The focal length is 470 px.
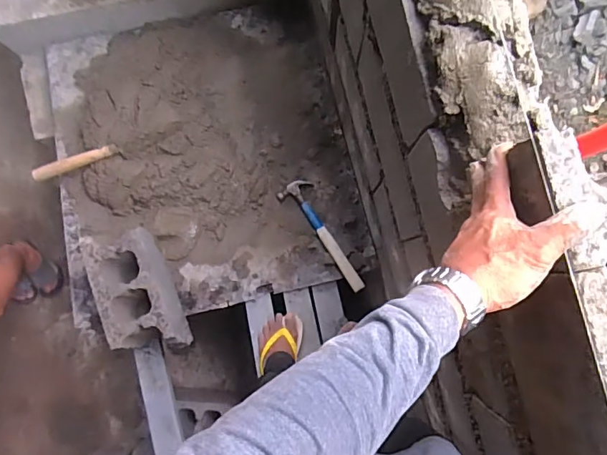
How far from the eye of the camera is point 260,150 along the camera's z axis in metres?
1.532

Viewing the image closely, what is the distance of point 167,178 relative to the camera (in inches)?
57.72

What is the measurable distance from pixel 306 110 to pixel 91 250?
795mm

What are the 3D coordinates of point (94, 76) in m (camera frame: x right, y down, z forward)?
(-0.710, -0.513, 1.628)

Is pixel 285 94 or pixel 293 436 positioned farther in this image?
pixel 285 94

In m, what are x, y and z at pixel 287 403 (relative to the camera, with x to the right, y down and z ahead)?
(-0.010, 0.108, 0.288)

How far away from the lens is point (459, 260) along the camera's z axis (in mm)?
378

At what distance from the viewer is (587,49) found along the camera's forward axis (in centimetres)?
232.3

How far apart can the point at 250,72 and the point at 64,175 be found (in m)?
0.701

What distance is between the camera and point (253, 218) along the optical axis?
1.463 meters

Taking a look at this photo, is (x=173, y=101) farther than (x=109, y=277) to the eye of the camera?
Yes

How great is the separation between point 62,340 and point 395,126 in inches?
82.98

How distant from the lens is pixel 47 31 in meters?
1.722

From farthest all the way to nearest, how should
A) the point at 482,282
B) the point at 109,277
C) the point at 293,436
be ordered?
the point at 109,277, the point at 482,282, the point at 293,436

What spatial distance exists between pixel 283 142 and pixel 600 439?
128.3 centimetres

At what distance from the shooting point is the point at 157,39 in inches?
67.27

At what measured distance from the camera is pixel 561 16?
2356 millimetres

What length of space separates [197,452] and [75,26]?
6.095 feet

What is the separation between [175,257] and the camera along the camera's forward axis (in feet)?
4.782

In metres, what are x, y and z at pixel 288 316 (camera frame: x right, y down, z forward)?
(-0.043, 0.268, 1.417)

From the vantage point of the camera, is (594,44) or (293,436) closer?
(293,436)

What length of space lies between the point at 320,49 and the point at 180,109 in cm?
50.8

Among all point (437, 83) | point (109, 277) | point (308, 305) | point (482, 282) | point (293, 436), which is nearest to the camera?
point (293, 436)
